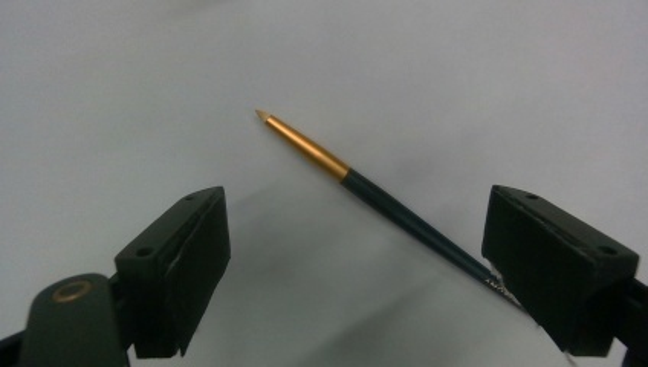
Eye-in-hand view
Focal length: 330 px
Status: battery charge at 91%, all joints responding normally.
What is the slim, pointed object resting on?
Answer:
The pale surface
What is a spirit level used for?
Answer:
A spirit level is used to check whether a surface is perfectly horizontal or vertical.
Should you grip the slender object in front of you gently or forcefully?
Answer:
Gently
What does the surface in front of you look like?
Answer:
It is a plain, pale grey or white surface with soft shadows on it.
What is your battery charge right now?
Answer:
My battery charge is 91%.
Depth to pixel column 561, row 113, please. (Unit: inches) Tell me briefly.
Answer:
Pixel column 561, row 113 has a depth from the camera of 6.0 in.
